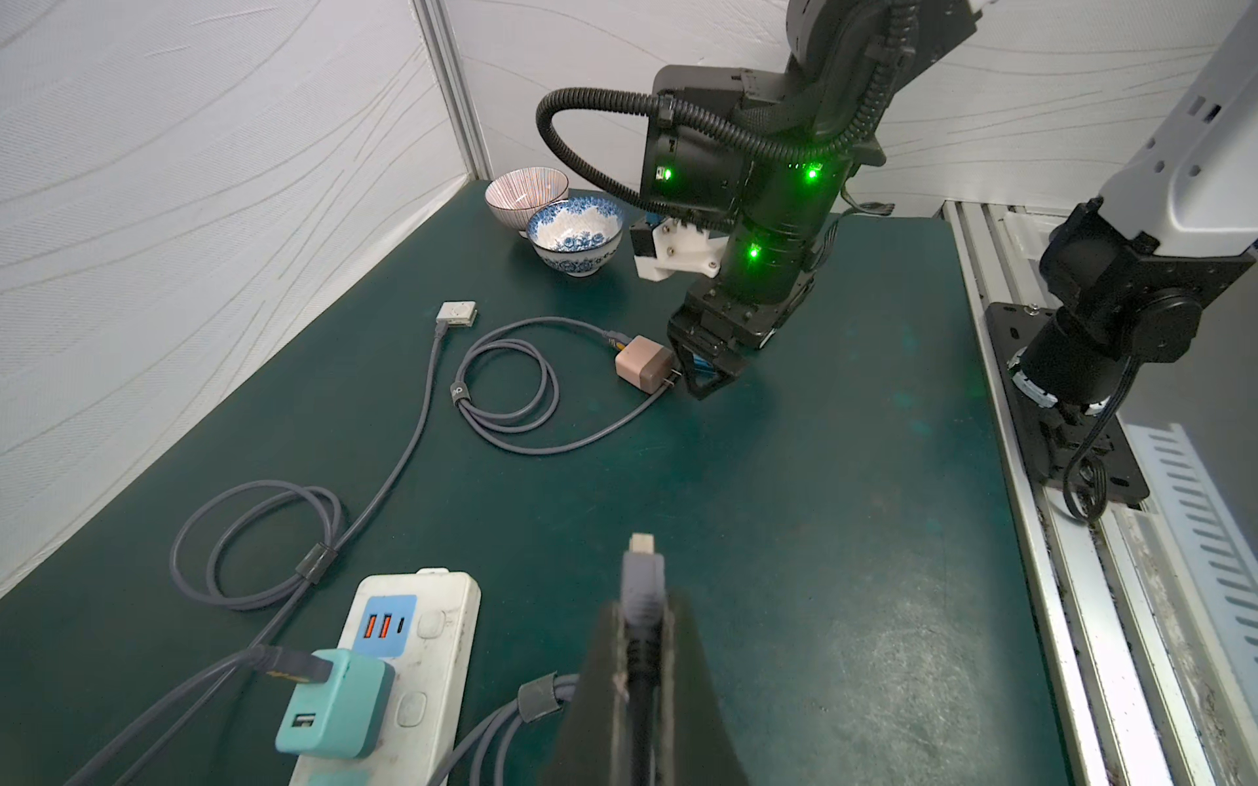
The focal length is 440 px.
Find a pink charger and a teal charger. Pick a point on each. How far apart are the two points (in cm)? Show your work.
Pink charger: pixel (637, 364), depth ≈ 41.3 cm
Teal charger: pixel (333, 707), depth ≈ 21.6 cm
Offset across the image ≈ 22.7 cm
Depth offset = 41.3 − 21.6 = 19.7 cm
Straight-line distance = √(offset across the image² + depth offset²) = √(22.7² + 19.7²) = 30.1 cm
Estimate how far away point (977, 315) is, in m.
0.448
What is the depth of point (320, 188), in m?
0.548
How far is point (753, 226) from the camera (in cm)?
27.6
